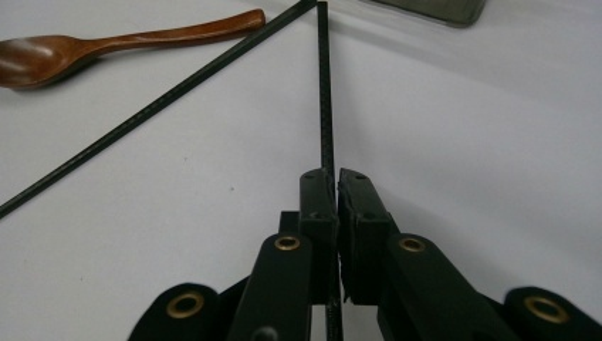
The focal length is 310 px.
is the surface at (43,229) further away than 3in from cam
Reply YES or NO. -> YES
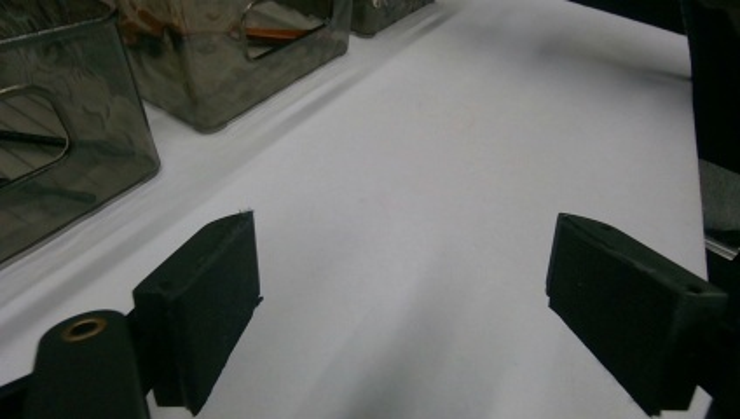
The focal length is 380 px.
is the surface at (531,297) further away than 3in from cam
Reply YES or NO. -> YES
